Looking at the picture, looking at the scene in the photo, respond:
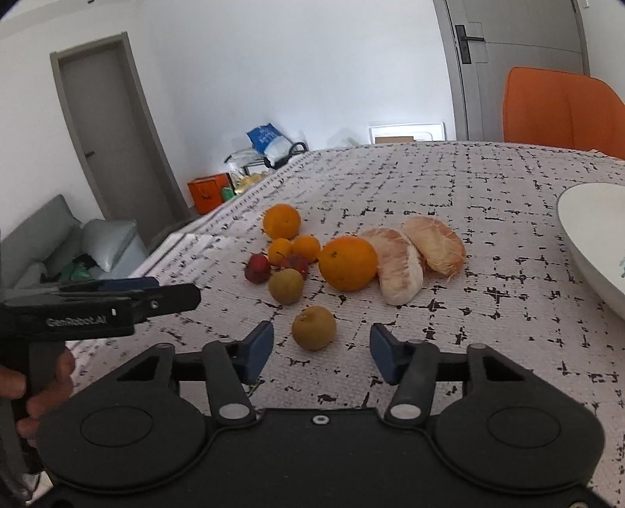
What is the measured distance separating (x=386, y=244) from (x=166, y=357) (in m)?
0.18

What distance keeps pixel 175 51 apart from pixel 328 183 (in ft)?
8.04

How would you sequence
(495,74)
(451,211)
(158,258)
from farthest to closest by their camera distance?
(495,74) → (158,258) → (451,211)

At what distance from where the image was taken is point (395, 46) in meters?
1.29

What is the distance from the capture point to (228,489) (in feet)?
0.11

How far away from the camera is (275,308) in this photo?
222mm

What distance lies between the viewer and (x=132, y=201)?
7.125 feet

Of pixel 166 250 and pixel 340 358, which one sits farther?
pixel 166 250

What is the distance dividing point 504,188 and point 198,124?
2517 mm

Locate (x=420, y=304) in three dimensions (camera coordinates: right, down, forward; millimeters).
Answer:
(67, 31, 188)

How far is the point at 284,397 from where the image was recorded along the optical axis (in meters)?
0.15

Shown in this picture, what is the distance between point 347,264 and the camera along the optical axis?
201 mm

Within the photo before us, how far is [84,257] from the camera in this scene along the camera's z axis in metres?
1.41

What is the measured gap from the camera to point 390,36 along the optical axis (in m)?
1.26

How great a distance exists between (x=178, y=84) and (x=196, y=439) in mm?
2750

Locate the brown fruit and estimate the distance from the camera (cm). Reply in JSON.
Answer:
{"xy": [315, 327], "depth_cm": 17.1}

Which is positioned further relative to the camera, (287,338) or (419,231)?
(419,231)

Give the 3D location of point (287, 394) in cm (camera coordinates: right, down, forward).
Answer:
(-2.0, 7.8, 15.5)
